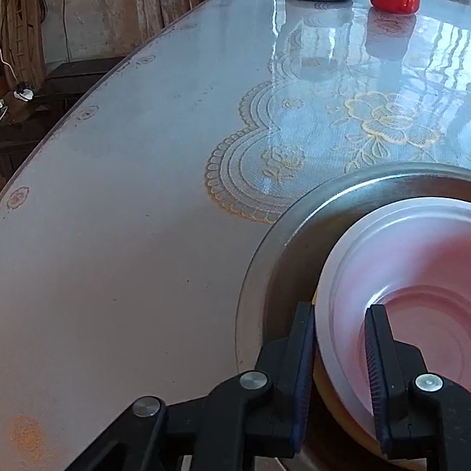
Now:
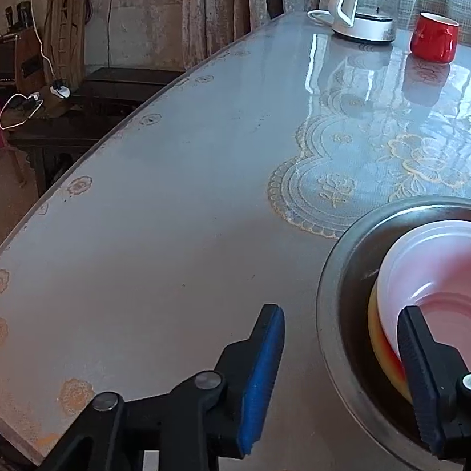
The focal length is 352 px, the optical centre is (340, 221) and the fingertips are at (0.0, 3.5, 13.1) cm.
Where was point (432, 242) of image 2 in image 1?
[398, 226]
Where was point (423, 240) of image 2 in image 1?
[388, 225]
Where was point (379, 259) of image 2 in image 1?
[328, 246]
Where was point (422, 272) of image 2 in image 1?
[389, 263]
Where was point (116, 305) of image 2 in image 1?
[56, 330]
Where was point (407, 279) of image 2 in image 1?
[371, 272]
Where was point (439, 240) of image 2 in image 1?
[406, 223]
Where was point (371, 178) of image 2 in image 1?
[325, 146]
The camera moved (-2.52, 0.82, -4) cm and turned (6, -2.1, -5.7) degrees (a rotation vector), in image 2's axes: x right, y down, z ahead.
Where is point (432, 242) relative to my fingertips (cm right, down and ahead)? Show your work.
In image 1: (398, 226)
Lens distortion: too large to triangulate
Depth by eye ≈ 18.6 cm
Right of the camera ≈ 5.0 cm
Down from the camera ≈ 1.2 cm
From the fingertips = (right, down, depth) - fingertips = (5.0, 1.2, 18.6) - (0.0, 3.5, 13.1) = (5.0, -2.3, 5.5) cm
Would closing now pinch that exact spot? no
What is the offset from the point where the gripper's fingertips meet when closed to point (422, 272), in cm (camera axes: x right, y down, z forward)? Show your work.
In image 1: (389, 263)
Lens distortion: small
Corrected for the turn = (389, 263) rotated by (-6, 2.1, 5.7) degrees = (397, 307)
Shift in y = 307 - 272 = 35 px
Pixels from centre = 307 - 221 = 86 px
Depth = (focal length * move down - pixels from centre * move ahead) / shift = (352 * 0.82 - 86 * (-4)) / 35 = (288.64 - (-344)) / 35 = 632.64 / 35 = 18.1 cm
Right of the camera = (x - centre x) * depth / focal length = (422 - 340) * 18.1 / 352 = 4.2 cm
Down from the camera = (y - centre y) * depth / focal length = (272 - 221) * 18.1 / 352 = 2.6 cm
From the fingertips = (right, down, depth) - fingertips = (4.2, 2.6, 18.1) - (0.0, 3.5, 13.1) = (4.2, -0.9, 5.0) cm
Would closing now pinch that exact spot? no
